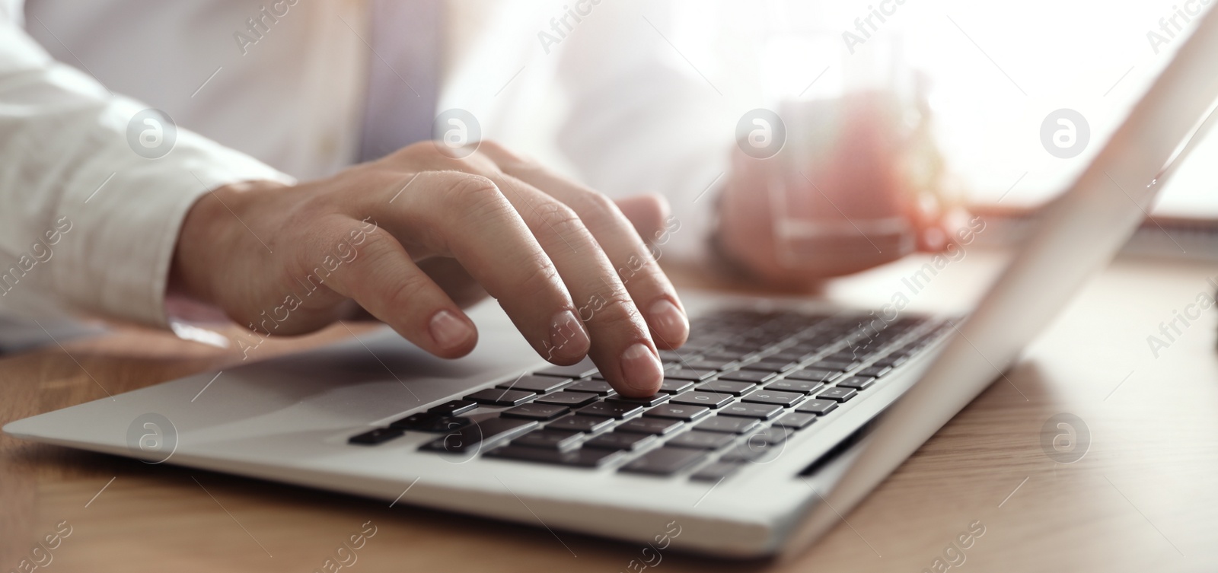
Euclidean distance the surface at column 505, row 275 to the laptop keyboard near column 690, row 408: 8.8 cm.
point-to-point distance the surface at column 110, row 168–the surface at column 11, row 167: 5.3 cm.
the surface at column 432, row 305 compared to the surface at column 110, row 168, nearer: The surface at column 432, row 305.
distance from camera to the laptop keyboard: 36.3 cm.
